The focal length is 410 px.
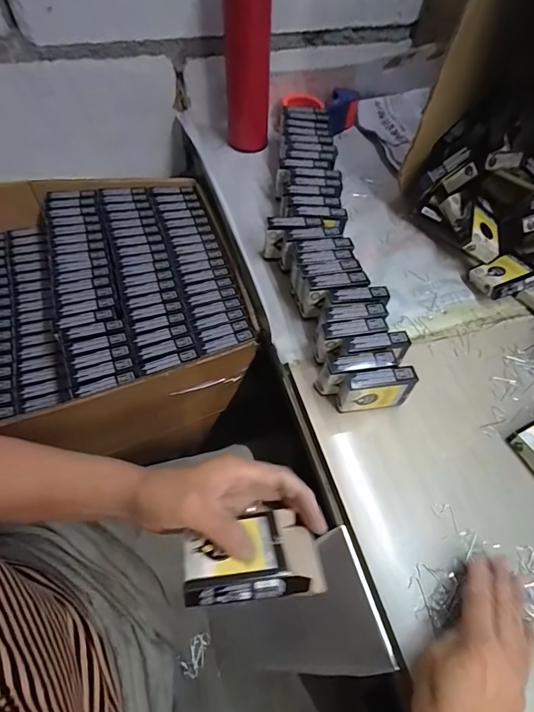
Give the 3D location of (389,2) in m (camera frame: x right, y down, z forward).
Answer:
(0.203, -0.571, 0.697)

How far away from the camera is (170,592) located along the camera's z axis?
18.51 inches

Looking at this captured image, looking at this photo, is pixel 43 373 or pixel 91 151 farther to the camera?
pixel 91 151

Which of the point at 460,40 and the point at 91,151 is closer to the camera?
the point at 460,40

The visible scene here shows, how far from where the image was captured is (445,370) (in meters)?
0.474

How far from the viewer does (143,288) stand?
0.543 m

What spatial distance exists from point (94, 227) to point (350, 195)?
38.5 centimetres

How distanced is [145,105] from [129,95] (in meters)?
0.026

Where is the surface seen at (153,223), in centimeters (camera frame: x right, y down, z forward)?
(-16.3, -18.8, 61.6)

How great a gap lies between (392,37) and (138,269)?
60.5cm

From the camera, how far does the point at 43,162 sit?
0.728 meters

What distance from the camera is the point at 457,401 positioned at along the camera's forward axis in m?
0.452

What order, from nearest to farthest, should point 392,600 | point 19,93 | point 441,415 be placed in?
point 392,600 < point 441,415 < point 19,93

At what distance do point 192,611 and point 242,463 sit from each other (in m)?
0.298

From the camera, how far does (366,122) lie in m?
0.768

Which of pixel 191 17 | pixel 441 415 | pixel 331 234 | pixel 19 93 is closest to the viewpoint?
pixel 441 415

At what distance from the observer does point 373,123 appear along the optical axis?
2.518 ft

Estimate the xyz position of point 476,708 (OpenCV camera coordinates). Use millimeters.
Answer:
(138, 231, 244)

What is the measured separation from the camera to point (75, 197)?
2.088ft

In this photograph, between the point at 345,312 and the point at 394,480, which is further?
the point at 345,312

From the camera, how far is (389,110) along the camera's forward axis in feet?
2.557

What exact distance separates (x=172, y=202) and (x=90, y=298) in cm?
21.5

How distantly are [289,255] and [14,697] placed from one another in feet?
1.533
